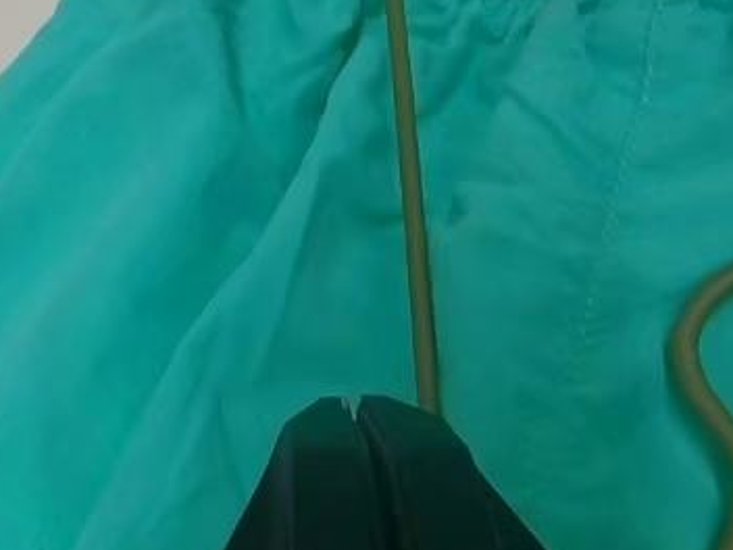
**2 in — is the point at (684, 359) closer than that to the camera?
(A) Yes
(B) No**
B

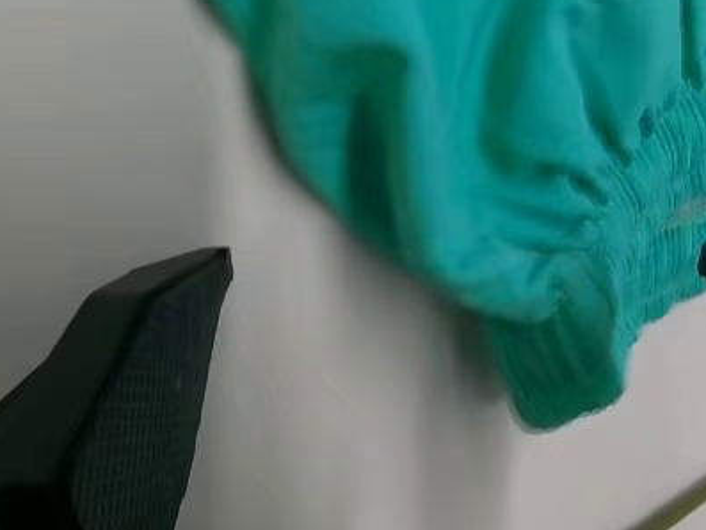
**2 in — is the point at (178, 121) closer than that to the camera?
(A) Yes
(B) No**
B

